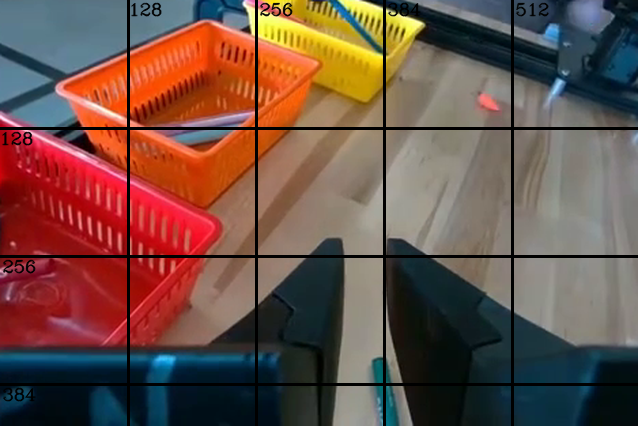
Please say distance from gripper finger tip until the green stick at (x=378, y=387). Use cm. 13.0 cm
